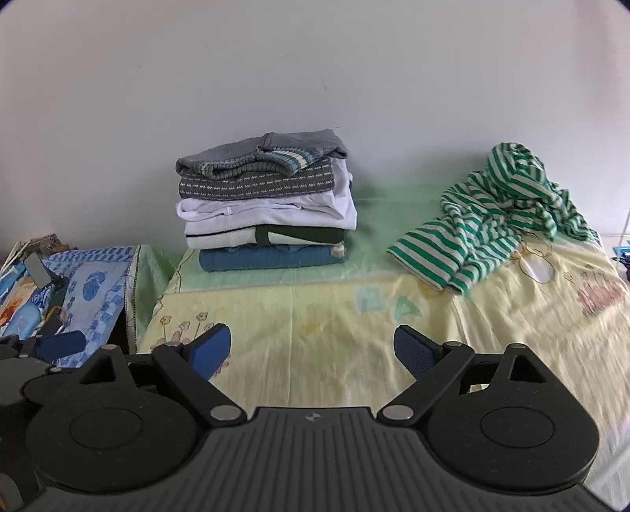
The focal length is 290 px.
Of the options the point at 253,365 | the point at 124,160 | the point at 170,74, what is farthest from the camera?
the point at 124,160

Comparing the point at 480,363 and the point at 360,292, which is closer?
the point at 480,363

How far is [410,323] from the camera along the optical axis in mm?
341

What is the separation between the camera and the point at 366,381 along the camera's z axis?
29.3cm

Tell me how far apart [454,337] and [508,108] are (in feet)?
1.45

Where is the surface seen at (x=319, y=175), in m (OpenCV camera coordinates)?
(0.007, -0.104, 0.370)

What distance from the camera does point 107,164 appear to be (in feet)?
1.73

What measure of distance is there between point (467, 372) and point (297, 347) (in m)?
0.28

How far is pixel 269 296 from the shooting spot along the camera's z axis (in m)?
0.40

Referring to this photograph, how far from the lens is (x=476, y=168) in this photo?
508 mm

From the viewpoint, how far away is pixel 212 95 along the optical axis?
445 millimetres

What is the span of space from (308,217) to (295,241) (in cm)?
4.3

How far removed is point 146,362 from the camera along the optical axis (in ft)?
0.26

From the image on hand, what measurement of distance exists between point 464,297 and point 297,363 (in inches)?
9.08

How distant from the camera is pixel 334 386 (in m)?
0.29

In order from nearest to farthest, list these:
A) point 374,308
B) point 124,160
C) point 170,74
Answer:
1. point 374,308
2. point 170,74
3. point 124,160

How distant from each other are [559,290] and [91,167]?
0.95m

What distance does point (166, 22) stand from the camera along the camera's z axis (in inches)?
13.52

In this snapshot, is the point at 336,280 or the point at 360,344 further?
the point at 336,280

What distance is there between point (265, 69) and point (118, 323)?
21.14 inches

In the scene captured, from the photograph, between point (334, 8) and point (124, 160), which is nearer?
point (334, 8)

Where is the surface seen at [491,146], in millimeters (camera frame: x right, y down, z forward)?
(350, -215, 475)

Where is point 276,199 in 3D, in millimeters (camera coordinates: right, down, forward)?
(-50, -75, 390)
